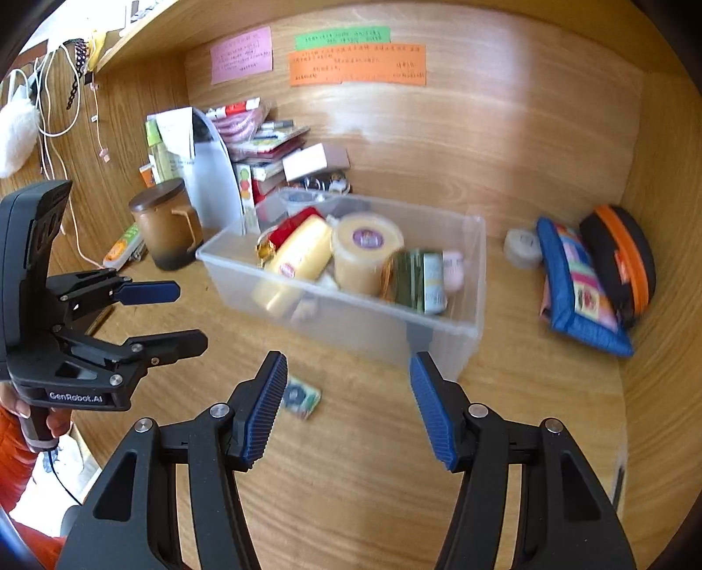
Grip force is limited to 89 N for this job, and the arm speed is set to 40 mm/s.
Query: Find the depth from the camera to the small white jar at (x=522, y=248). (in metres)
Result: 0.307 m.
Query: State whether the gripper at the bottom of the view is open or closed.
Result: It is open.
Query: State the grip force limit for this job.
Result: 89 N
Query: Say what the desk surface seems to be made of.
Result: Wood or wood-look laminate.
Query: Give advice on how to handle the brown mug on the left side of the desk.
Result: Grasp it by the handle or around its body and keep it upright in case there is something inside.
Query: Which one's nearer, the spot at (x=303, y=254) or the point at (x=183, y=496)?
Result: The point at (x=183, y=496).
